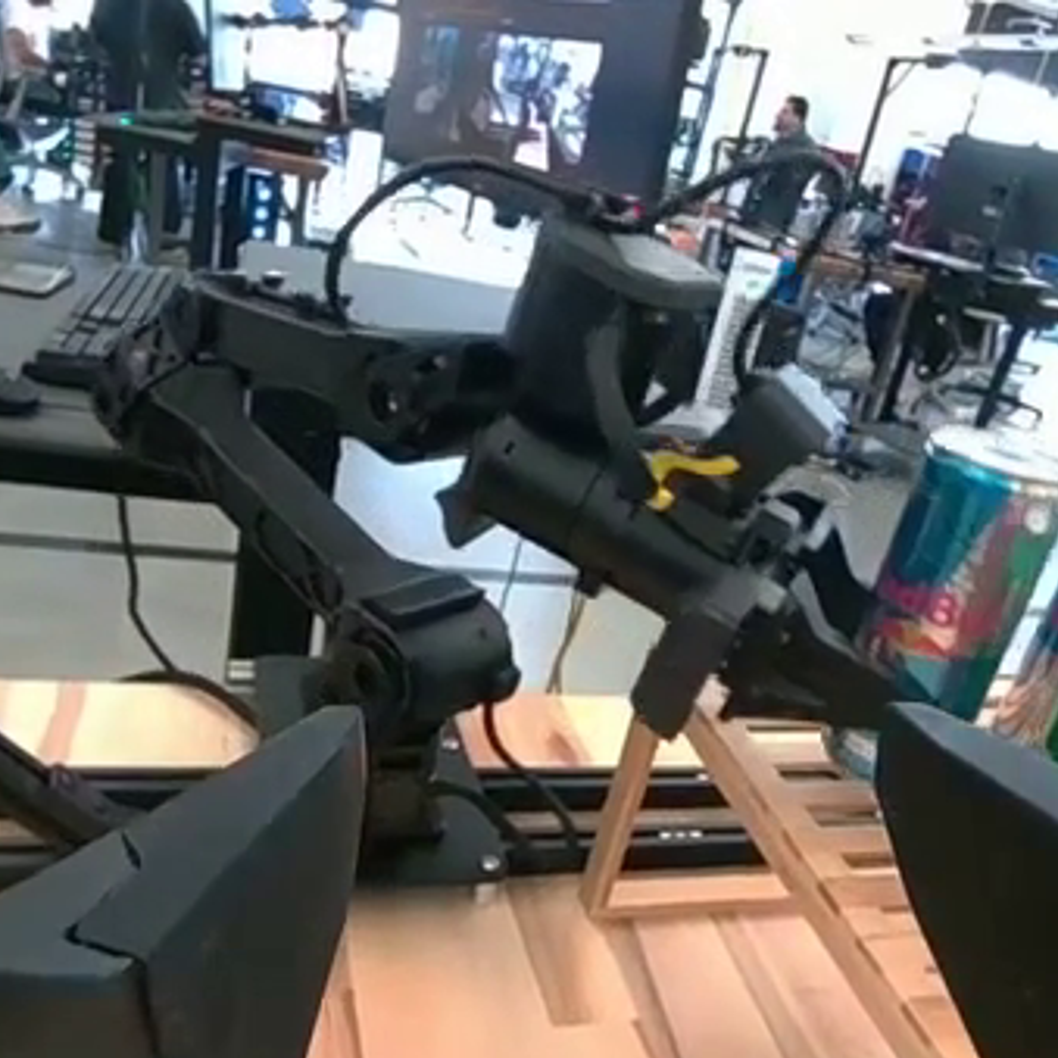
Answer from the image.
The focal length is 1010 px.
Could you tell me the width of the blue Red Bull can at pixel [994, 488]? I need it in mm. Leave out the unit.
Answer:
51
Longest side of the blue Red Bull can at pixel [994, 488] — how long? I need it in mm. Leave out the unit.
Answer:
99
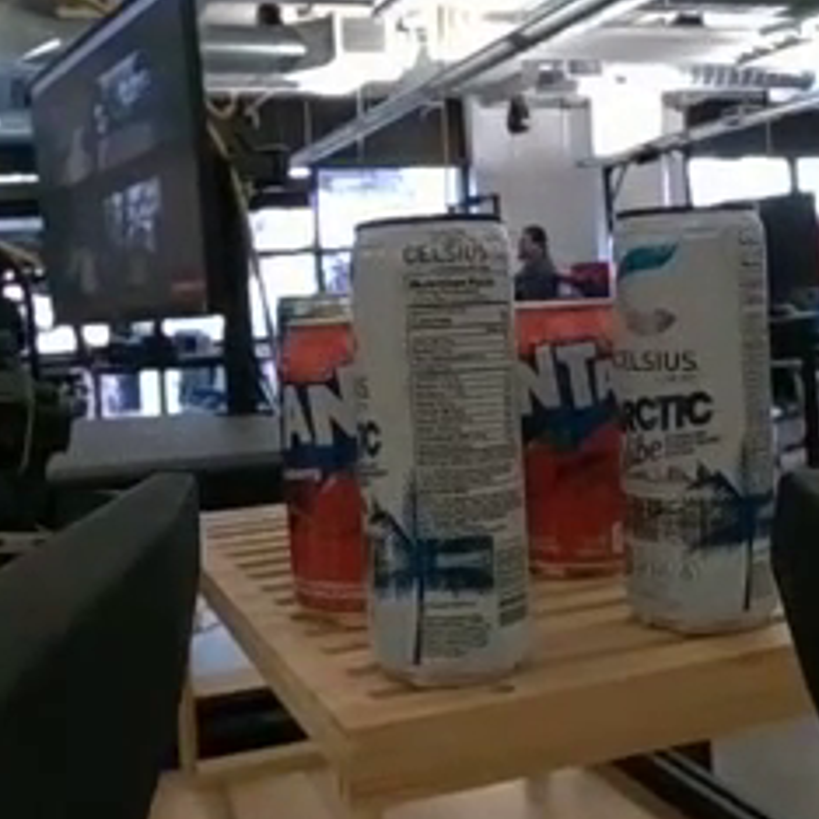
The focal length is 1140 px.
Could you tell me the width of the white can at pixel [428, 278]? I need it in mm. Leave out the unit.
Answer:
53
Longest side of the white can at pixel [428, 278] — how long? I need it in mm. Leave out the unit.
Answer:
153
